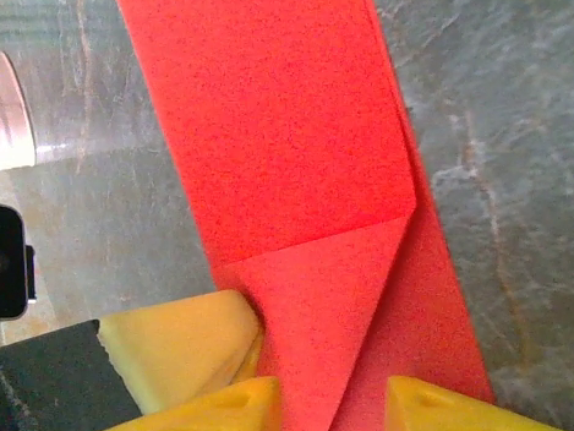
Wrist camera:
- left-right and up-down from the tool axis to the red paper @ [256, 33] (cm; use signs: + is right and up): [-2, +6]
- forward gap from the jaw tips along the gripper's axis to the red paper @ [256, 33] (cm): 4
